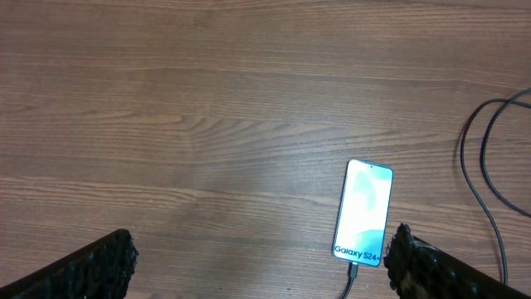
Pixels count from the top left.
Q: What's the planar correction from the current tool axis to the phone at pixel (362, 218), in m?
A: 0.153 right and 0.215 down
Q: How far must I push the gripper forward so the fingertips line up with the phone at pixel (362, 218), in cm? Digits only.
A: 26.7
